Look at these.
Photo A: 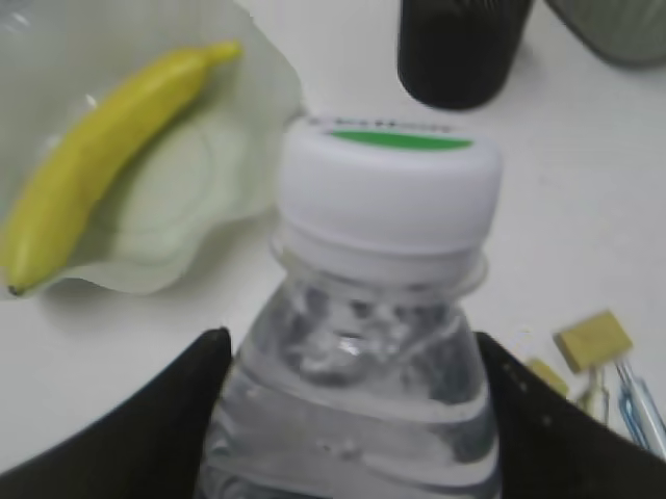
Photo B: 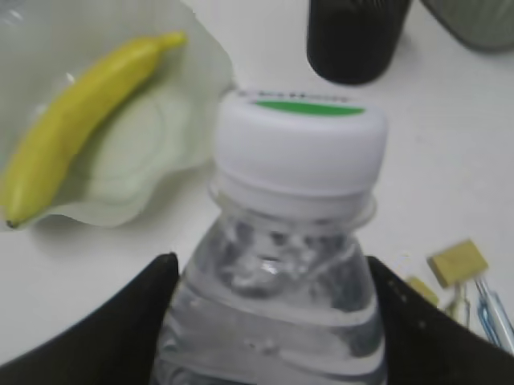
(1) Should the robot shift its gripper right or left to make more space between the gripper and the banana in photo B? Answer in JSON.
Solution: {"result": "right"}
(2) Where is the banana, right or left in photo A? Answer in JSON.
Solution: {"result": "left"}
